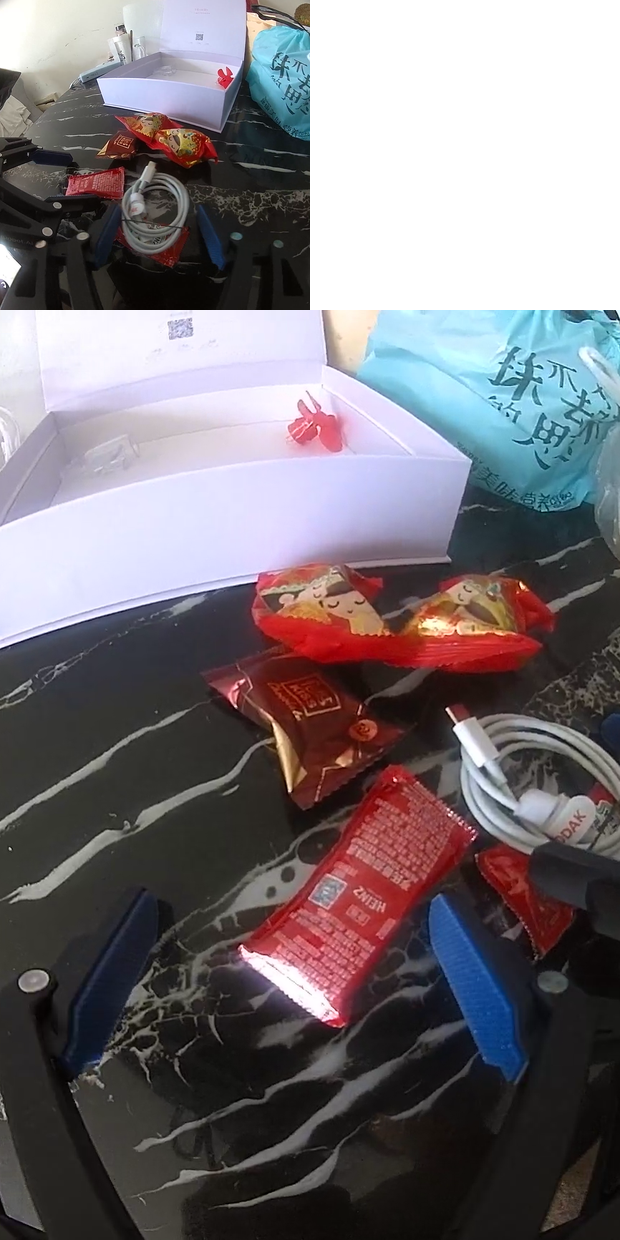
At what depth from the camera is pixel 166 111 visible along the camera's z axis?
21.5 centimetres

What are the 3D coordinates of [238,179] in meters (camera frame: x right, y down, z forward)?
(0.085, 0.024, 0.137)

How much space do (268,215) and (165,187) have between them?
10.5cm

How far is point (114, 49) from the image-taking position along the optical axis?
462 millimetres

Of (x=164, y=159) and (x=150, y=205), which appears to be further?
(x=164, y=159)

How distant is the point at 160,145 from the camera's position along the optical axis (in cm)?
14.3

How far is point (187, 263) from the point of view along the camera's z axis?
3.74 inches

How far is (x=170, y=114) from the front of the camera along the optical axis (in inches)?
8.41

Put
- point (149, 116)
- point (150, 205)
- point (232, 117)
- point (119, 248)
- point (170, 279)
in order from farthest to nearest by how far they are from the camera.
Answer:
point (232, 117) → point (149, 116) → point (150, 205) → point (119, 248) → point (170, 279)

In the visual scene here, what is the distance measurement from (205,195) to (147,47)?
458 mm

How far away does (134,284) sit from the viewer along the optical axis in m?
0.088

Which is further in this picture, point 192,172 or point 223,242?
point 192,172

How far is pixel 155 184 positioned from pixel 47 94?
3.734 ft

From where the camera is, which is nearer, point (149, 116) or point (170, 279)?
point (170, 279)

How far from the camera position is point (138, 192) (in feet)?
0.431

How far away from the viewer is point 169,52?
34.3 cm

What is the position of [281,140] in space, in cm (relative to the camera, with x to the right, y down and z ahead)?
(17.9, -2.4, 16.2)

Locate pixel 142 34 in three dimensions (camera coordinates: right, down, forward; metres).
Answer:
(-0.041, -0.380, 0.370)

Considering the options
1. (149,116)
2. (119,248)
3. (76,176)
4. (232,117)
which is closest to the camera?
(119,248)

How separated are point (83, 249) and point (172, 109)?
0.192 meters

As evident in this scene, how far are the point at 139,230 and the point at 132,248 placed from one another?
19 millimetres

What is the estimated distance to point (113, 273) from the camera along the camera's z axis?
0.311 feet

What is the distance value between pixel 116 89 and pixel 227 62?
0.259 metres
